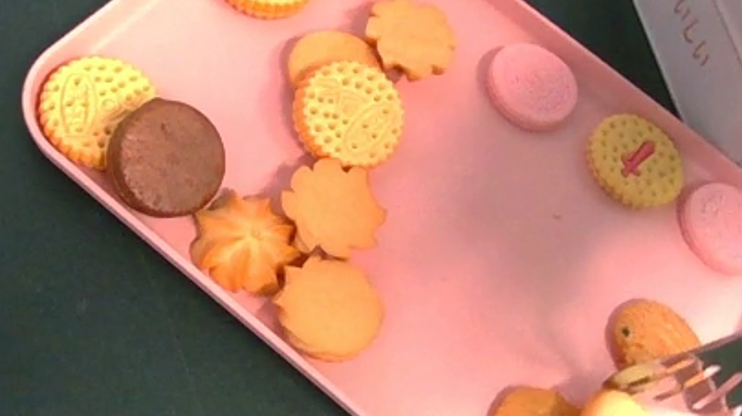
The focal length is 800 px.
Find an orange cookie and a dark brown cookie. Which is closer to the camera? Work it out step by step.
Orange cookie: pixel (409, 33), depth: about 36.0 cm
Dark brown cookie: pixel (167, 147), depth: about 29.4 cm
Depths: 29.4 < 36.0
Closer to the camera: dark brown cookie
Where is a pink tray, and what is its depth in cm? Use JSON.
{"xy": [506, 259], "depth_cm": 33.5}
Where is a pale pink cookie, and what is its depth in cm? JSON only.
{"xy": [728, 229], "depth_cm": 36.1}
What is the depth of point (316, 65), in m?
0.34
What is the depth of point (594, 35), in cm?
40.8
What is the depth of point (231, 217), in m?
0.30
